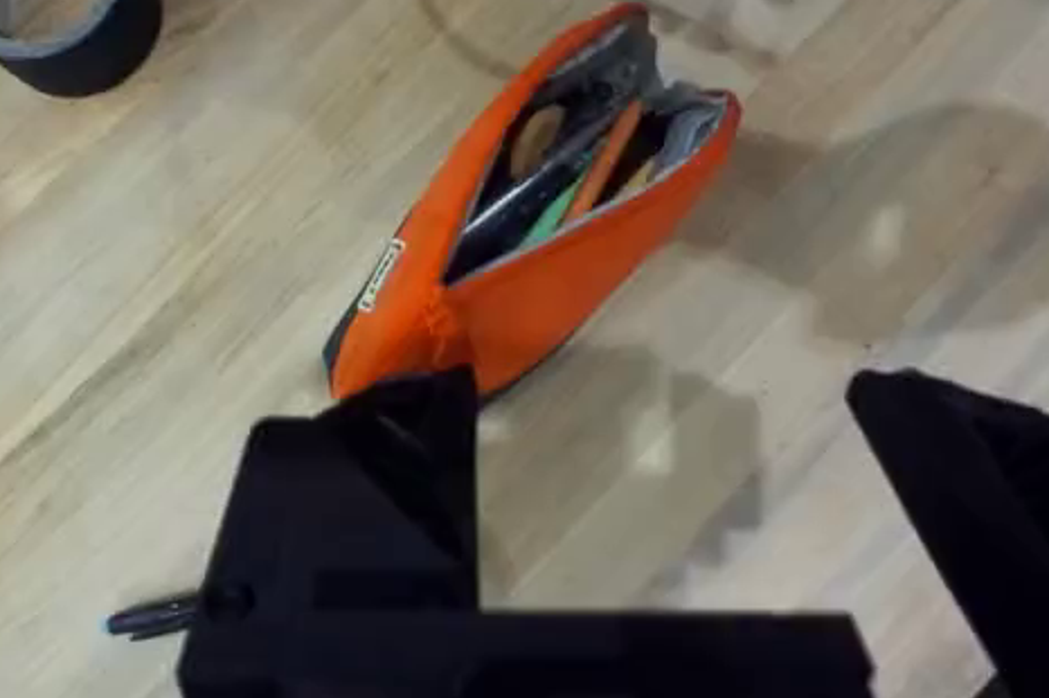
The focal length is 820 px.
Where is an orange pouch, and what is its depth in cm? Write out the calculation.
Location: (491, 282)
Edge pixels: (447, 160), (597, 306)
Apparent size = √((597 − 447)² + (306 − 160)²) = 209 px
Real size ≈ 9.2 cm
Depth = focal length × real size / apparent size = 820 × 9.2 / 209 = 36.1 cm
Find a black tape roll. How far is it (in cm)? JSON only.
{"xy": [82, 61], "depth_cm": 40.8}
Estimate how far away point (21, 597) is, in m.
0.411
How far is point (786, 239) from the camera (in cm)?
42.8
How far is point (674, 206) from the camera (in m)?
0.347
